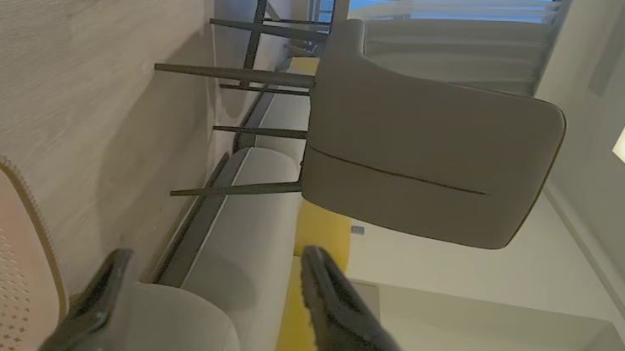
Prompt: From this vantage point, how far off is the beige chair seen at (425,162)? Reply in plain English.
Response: I'd say 101.0 cm.

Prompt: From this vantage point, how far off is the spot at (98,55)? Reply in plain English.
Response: I'd say 74.6 cm.

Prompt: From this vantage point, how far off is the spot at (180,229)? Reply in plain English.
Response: I'd say 131.7 cm.

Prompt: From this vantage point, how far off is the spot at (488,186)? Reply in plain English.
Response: I'd say 98.9 cm.

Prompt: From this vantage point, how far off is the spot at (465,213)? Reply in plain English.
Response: I'd say 104.2 cm.

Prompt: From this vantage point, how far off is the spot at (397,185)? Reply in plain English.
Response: I'd say 105.9 cm.

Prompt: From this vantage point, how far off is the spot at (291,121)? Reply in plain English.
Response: Looks like 215.3 cm.

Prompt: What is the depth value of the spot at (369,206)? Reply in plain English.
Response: 113.3 cm or so.

